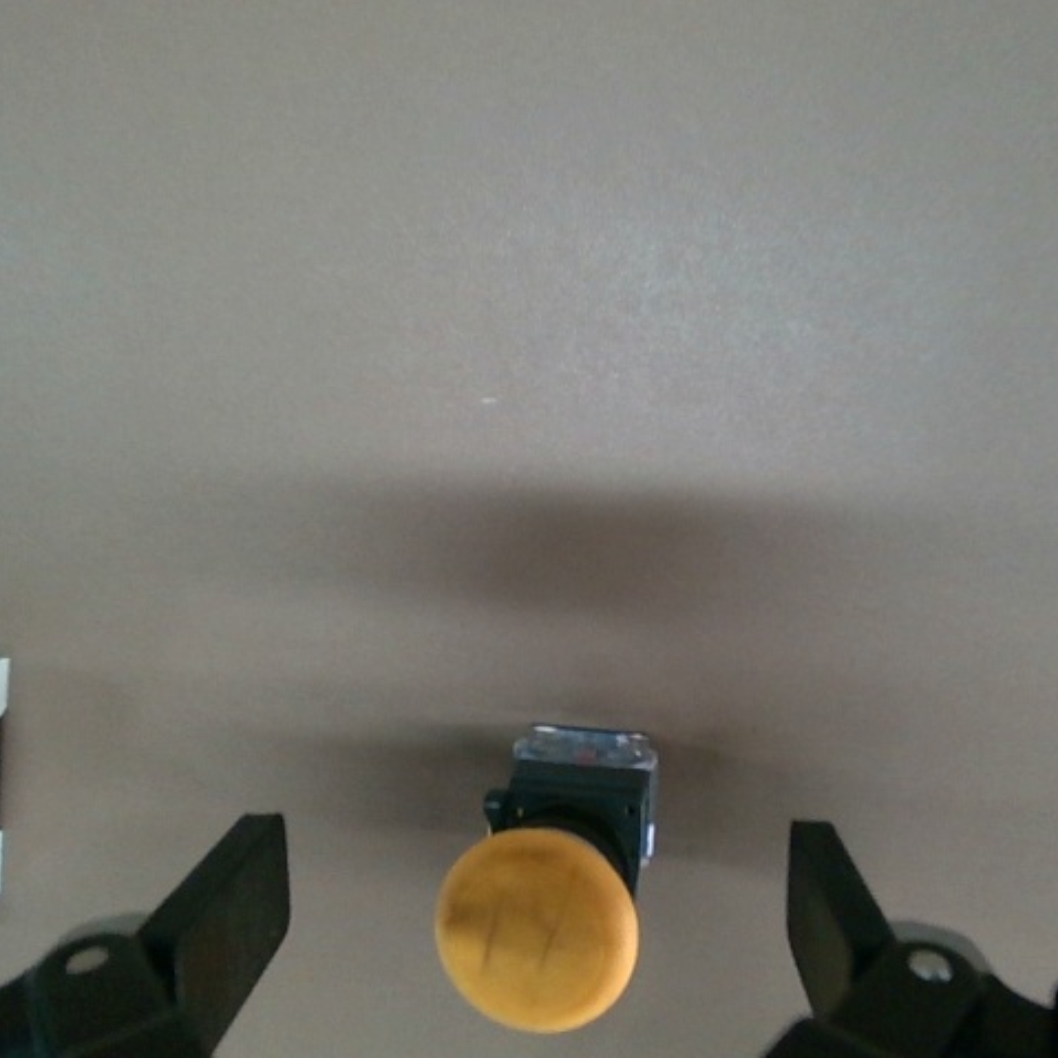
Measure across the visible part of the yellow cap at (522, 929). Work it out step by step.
True span ≈ 3.8 cm
Endpoints: (436, 929), (637, 929)
Apparent span = 637 − 436 = 201 px
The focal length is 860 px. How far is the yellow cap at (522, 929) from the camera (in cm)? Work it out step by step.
Depth = focal length × true span ÷ apparent span = 860 × 3.8 ÷ 201 = 16.3 cm
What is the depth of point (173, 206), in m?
0.22
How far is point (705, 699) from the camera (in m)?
0.23
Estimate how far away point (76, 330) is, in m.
0.22
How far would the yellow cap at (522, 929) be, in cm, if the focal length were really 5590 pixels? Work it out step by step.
Depth = focal length × true span ÷ apparent span = 5590 × 3.8 ÷ 201 = 105.7 cm
